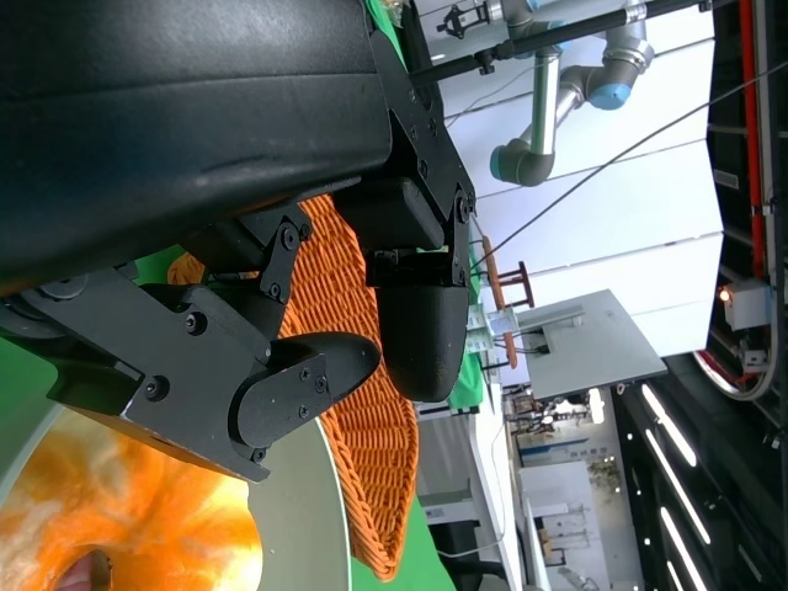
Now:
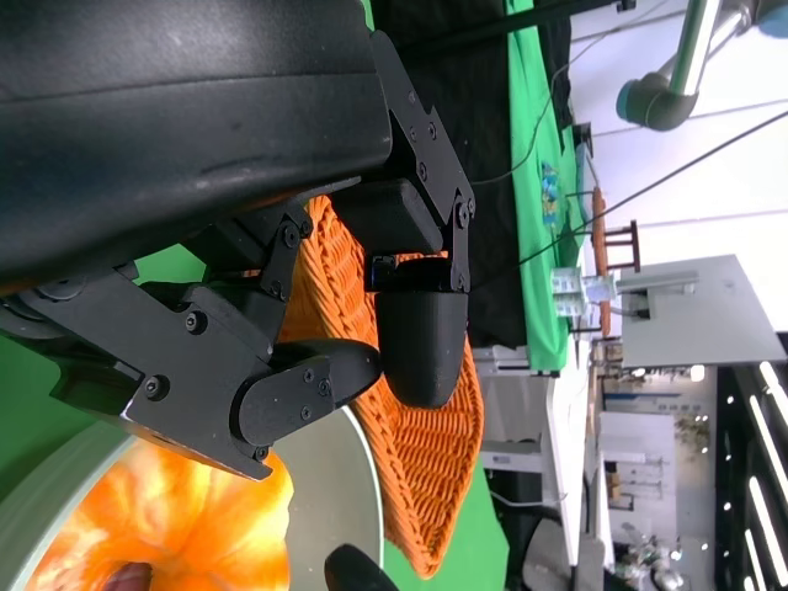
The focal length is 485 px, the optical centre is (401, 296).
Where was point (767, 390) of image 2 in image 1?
[658, 421]
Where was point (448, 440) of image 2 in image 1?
[386, 454]
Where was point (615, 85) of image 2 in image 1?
[486, 152]
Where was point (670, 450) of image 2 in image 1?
[588, 495]
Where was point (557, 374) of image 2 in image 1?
[476, 410]
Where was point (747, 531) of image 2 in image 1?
[669, 562]
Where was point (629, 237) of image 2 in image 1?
[520, 275]
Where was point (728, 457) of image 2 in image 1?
[638, 492]
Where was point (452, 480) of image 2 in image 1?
[396, 489]
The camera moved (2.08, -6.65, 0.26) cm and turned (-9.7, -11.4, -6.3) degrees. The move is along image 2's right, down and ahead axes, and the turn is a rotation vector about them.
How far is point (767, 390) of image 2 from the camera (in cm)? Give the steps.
Match in image 1: (658, 421)
Lens distortion: small
With the camera's turn undone = (658, 421) rotated by (9.7, 11.4, 6.3) degrees = (772, 382)
Parallax in y = 382 - 390 = -8 px, too small to triangulate
Depth by eye: about 482.7 cm
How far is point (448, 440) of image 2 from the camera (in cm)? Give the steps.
Match in image 1: (386, 454)
Lens distortion: small
With the camera's turn undone = (386, 454) rotated by (9.7, 11.4, 6.3) degrees = (470, 371)
Parallax in y = 371 - 440 = -69 px
Pixels from centre = 371 - 296 = 75 px
Depth = (focal length * move down - pixels from centre * move ahead) / parallax = (485 * (-6.65) - 75 * 0.26) / (-69) = (-3225.25 - 19.5) / (-69) = -3244.75 / (-69) = 47.0 cm
